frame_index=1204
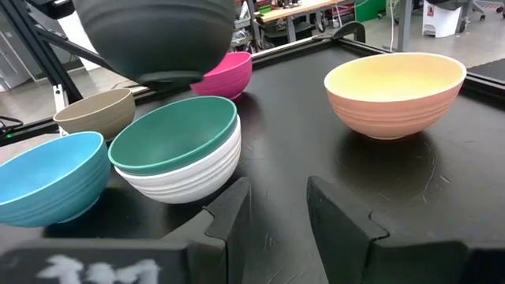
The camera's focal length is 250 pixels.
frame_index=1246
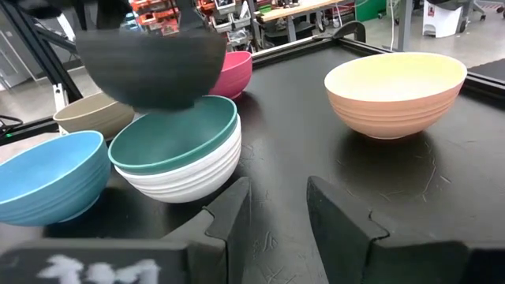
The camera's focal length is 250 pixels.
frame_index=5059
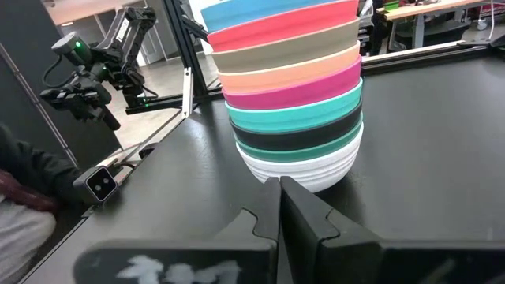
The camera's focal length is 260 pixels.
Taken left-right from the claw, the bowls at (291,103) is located 2.2 centimetres right.
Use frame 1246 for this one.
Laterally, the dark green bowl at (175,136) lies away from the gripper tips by 12.3 centimetres left.
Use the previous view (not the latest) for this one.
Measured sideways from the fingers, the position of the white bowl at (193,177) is 7.1 centimetres left.
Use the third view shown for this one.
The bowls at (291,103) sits 22.2 centimetres from the camera.
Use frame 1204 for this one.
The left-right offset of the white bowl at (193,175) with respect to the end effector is 7.1 centimetres left.
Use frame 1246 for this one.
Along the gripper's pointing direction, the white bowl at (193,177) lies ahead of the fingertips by 12.7 centimetres.
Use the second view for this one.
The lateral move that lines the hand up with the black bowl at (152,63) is 9.7 centimetres left.
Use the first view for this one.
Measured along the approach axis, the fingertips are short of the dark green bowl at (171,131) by 24.6 centimetres.
